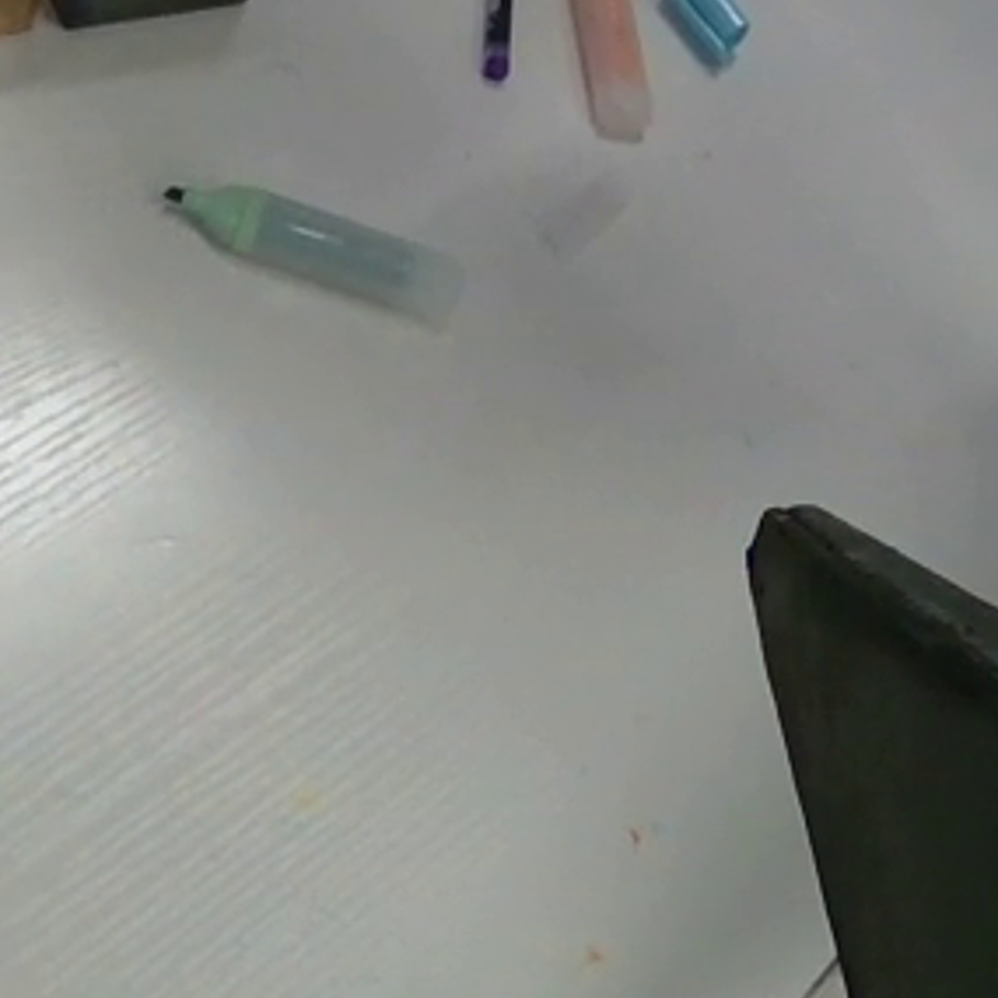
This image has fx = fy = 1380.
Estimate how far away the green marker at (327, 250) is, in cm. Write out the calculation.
True size ≈ 10.3 cm
Edges: (165, 192), (455, 296)
Size in pixels = √((455 − 165)² + (296 − 192)²) = 308 px
Distance = focal length × true size ÷ size in pixels = 1380 × 10.3 ÷ 308 = 46.1 cm
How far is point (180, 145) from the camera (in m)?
0.463
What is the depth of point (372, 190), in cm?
48.4
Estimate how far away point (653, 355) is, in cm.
49.8
